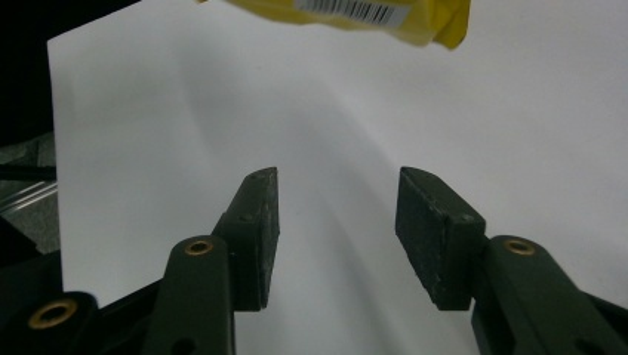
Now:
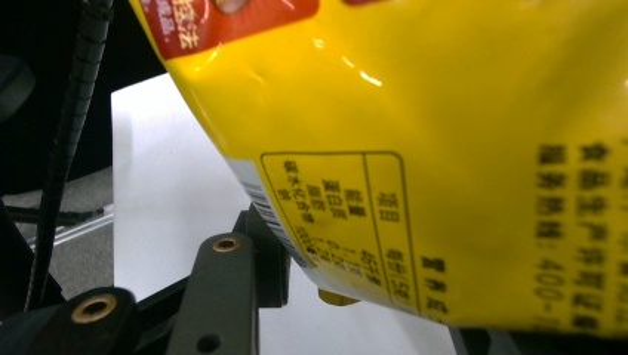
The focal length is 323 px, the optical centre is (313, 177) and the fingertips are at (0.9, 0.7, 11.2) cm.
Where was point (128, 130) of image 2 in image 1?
[68, 82]
